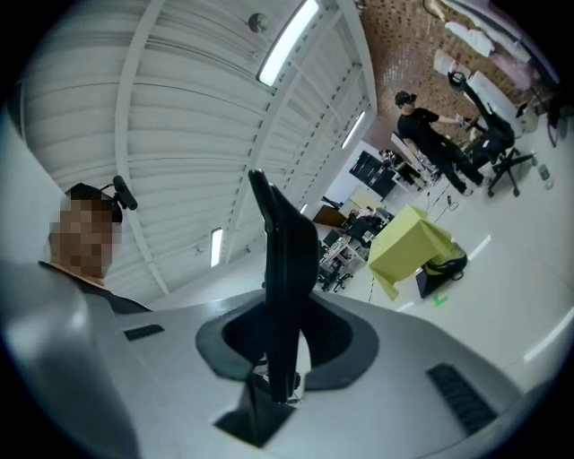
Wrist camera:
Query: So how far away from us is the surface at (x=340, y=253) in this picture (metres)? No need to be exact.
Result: 4.7 m.
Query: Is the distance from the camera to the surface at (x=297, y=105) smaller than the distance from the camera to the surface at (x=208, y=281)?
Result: yes
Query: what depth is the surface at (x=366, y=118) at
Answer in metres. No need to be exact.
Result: 3.5 m or so.
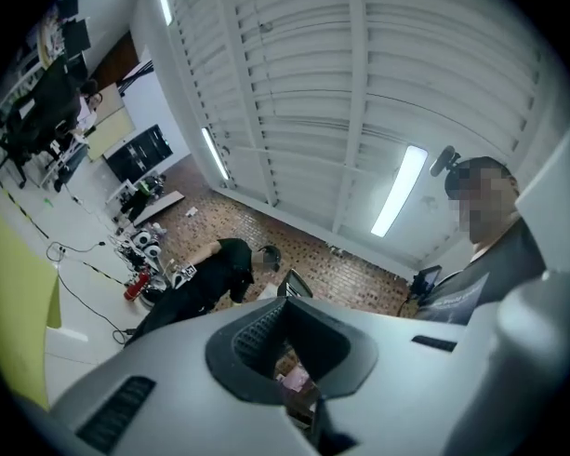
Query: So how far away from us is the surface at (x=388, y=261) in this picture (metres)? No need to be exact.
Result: 2.0 m.
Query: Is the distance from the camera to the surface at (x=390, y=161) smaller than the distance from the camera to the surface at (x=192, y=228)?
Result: yes
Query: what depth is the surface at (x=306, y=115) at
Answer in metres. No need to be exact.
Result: 1.5 m or so.
